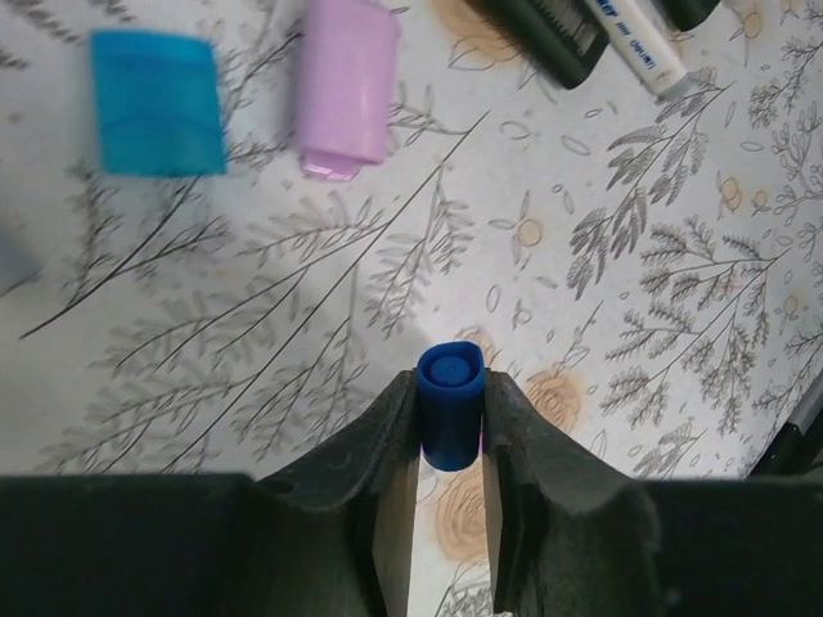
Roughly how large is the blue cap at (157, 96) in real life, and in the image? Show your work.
True size ≈ 3.2 cm
Endpoints: (152, 32), (164, 177)
Size in pixels = √((164 − 152)² + (177 − 32)²) = 145 px
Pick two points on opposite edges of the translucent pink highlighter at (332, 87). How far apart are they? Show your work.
True size ≈ 2.3 cm
Endpoints: (300, 84), (391, 94)
Size in pixels = √((391 − 300)² + (94 − 84)²) = 92 px
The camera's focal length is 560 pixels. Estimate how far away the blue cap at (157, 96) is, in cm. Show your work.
Distance from the camera = focal length × true size / size in pixels = 560 × 3.2 / 145 = 12.4 cm
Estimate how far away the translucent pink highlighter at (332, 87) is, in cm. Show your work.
Distance from the camera = focal length × true size / size in pixels = 560 × 2.3 / 92 = 14.0 cm
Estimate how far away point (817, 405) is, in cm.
27.4
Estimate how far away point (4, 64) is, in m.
0.12
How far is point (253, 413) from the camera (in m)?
0.15
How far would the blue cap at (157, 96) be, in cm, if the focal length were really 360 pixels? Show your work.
Distance from the camera = focal length × true size / size in pixels = 360 × 3.2 / 145 = 7.9 cm
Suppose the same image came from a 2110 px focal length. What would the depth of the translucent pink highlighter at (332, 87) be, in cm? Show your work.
Distance from the camera = focal length × true size / size in pixels = 2110 × 2.3 / 92 = 52.8 cm
